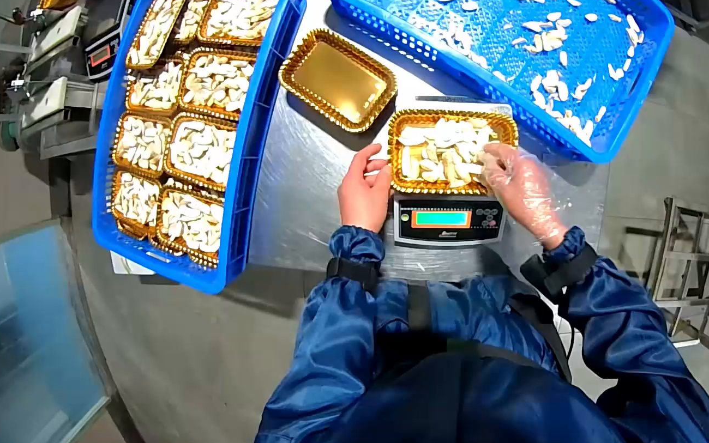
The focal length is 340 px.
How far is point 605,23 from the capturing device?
1.467 feet

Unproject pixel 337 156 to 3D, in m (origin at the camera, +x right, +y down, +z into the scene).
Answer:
(-0.032, -0.117, 0.603)

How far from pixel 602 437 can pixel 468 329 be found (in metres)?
0.245

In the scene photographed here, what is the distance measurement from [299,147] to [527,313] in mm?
479

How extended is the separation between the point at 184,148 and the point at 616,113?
0.833m

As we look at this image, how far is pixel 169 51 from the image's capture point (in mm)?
557

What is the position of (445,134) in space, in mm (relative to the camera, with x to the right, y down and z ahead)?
(126, -125, 455)

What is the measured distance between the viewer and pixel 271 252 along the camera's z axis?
0.654 metres

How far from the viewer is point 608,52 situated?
46.2 centimetres

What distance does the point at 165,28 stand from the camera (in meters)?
0.537

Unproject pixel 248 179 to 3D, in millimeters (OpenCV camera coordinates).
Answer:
(-199, -76, 596)

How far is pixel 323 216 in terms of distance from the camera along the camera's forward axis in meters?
0.628

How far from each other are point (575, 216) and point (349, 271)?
18.26 inches

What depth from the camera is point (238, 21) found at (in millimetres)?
539

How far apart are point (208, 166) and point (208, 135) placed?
0.189 feet

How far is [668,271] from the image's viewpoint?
1099mm

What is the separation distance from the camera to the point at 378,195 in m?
0.429
